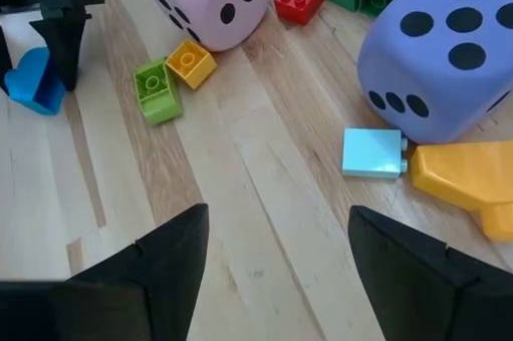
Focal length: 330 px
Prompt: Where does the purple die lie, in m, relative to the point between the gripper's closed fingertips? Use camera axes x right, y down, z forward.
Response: (0.098, -0.075, 0.062)

